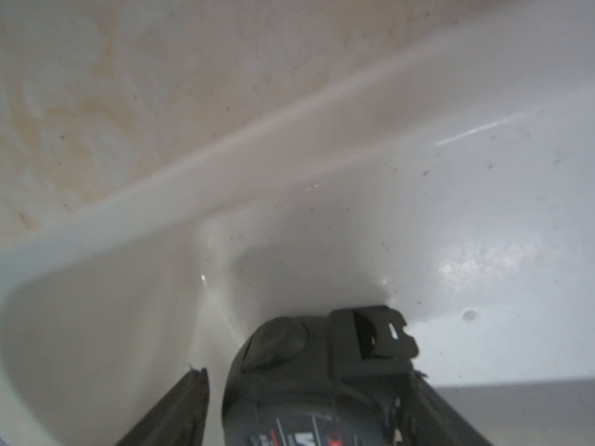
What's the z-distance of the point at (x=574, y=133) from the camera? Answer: It's about 68 mm away.
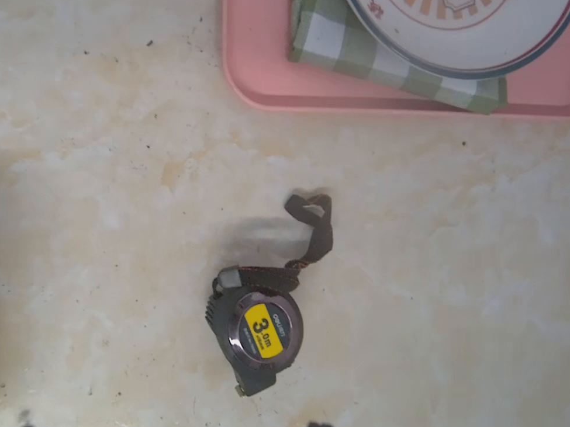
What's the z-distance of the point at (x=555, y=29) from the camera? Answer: It's about 322 mm away.
